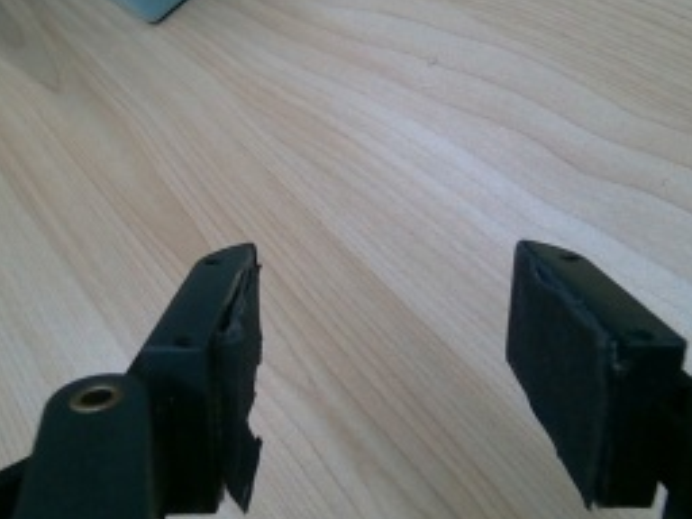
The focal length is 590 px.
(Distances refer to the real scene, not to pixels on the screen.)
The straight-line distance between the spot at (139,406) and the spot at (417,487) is 109 millimeters.
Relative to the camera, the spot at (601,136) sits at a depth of 189 millimeters.
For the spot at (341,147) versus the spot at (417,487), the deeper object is the spot at (341,147).
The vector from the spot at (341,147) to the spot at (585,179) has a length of 82 millimeters.
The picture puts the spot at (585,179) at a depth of 183 millimeters.
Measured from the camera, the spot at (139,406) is 64 millimeters away.
